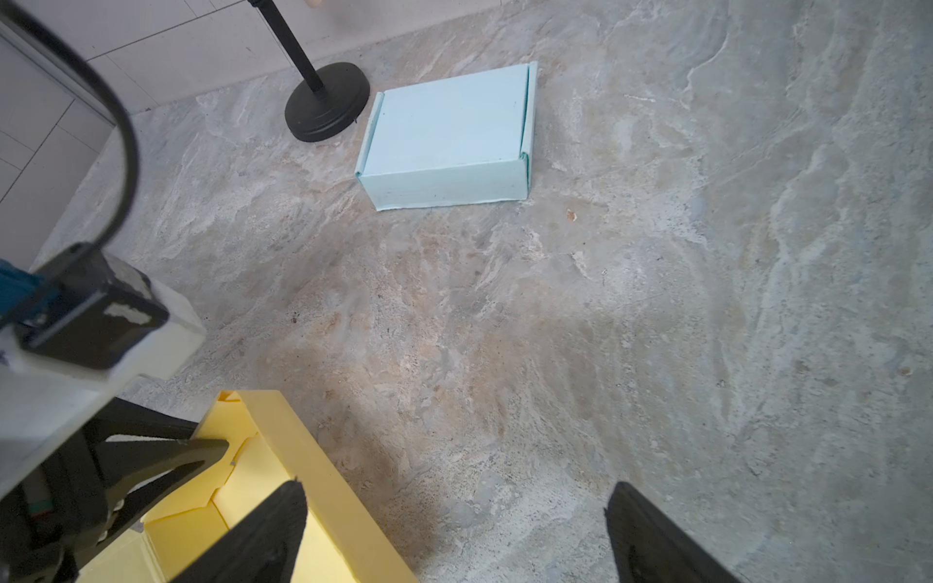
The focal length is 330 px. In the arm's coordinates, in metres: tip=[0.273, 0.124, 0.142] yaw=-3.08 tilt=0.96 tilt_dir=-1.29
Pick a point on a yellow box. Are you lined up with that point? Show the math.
Yellow box: at (237, 474)
Spot straight below the gripper: (508, 492)
Error right in the picture ≈ -0.190 m
Error up in the picture ≈ 0.013 m
Picture right, in the arm's axes = (cos(yaw), sin(yaw)) = (cos(-3.08), sin(-3.08)) = (-0.998, -0.062)
Picture up, in the arm's axes = (-sin(yaw), cos(yaw)) = (0.062, -0.998)
Move = error right * picture right + error up * picture up = -0.190 * (-0.998, -0.062) + 0.013 * (0.062, -0.998) = (0.190, -0.001) m
Target = tip + move = (0.273, 0.124) + (0.190, -0.001) = (0.463, 0.123) m
Length of the move = sqrt(0.190^2 + (-0.001)^2) = 0.190 m
Lined up (within 0.02 m)? 0.190 >= 0.02, so no
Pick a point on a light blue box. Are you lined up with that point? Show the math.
Light blue box: at (445, 150)
Spot straight below the gripper: (508, 492)
Error right in the picture ≈ -0.025 m
Error up in the picture ≈ 0.244 m
Picture right, in the arm's axes = (cos(yaw), sin(yaw)) = (cos(-3.08), sin(-3.08)) = (-0.998, -0.062)
Picture up, in the arm's axes = (-sin(yaw), cos(yaw)) = (0.062, -0.998)
Move = error right * picture right + error up * picture up = -0.025 * (-0.998, -0.062) + 0.244 * (0.062, -0.998) = (0.040, -0.242) m
Target = tip + move = (0.273, 0.124) + (0.040, -0.242) = (0.313, -0.118) m
Length of the move = sqrt(0.040^2 + (-0.242)^2) = 0.245 m
Lined up (within 0.02 m)? 0.245 >= 0.02, so no
